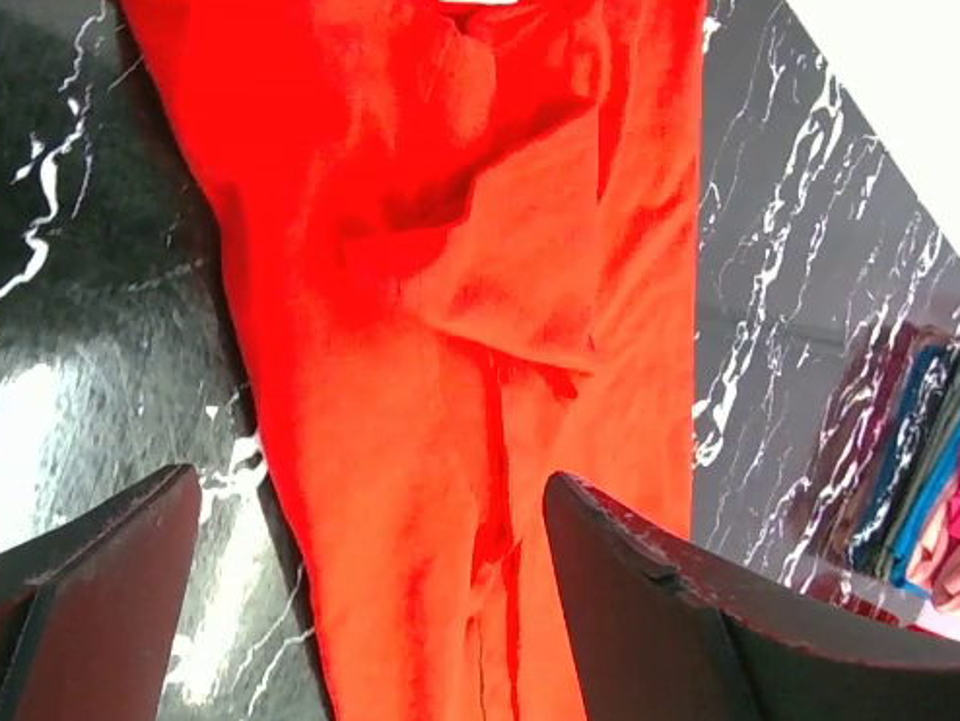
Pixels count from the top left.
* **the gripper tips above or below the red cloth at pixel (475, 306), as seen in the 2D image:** below
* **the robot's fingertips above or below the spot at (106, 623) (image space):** above
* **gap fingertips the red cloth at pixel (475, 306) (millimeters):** 103
